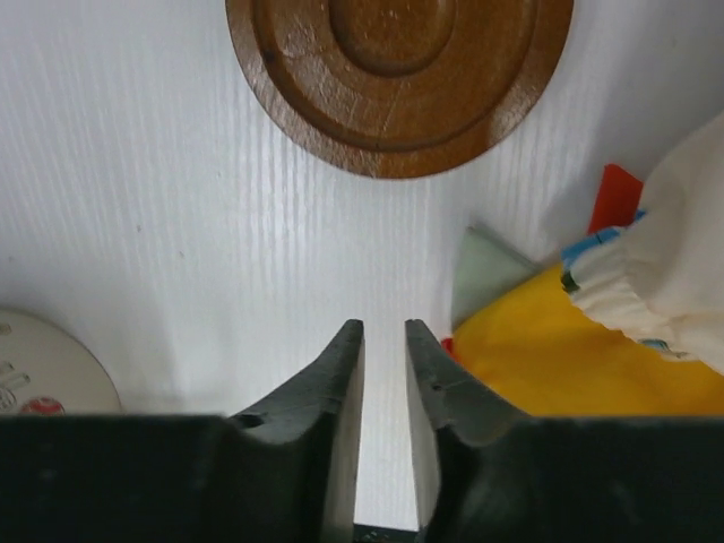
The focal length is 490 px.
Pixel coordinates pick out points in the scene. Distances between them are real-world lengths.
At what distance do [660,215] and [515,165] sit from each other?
57mm

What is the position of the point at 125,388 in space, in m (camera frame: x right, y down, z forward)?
(-0.123, 0.061, 0.260)

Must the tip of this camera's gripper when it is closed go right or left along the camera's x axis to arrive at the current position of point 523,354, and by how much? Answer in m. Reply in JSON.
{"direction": "right", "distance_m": 0.056}

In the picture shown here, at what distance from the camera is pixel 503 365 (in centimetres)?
18.5

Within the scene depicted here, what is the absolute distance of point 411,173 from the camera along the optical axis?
0.572 ft

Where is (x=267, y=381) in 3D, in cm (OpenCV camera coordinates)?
(-4.6, 5.4, 24.2)

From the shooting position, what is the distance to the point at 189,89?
185 mm

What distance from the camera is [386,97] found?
0.546 feet

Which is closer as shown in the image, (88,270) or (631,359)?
(631,359)

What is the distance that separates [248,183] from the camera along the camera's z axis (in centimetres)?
19.8

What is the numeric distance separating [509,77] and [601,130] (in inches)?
1.56

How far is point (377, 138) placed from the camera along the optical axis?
172 millimetres

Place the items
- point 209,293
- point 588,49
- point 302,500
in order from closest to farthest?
point 302,500, point 588,49, point 209,293

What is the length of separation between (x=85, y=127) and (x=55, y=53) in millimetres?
27

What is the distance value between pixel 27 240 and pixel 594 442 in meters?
0.258

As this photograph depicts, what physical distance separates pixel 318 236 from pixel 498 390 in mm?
93

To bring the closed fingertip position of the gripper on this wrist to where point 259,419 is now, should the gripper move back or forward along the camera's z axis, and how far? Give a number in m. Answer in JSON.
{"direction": "back", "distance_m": 0.074}

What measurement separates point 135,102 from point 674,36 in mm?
191

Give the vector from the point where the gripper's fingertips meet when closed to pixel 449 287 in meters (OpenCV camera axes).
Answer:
(0.030, -0.010, 0.053)

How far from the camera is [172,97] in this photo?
7.39 inches

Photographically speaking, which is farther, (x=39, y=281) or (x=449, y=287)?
(x=39, y=281)

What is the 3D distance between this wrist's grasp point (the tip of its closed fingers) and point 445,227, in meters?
0.060

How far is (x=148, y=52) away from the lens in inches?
7.16

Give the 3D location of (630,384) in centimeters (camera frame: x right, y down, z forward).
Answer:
(10.3, 4.3, 18.1)

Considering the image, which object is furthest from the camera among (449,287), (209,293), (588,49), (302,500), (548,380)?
(209,293)

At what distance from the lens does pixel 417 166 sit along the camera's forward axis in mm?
173
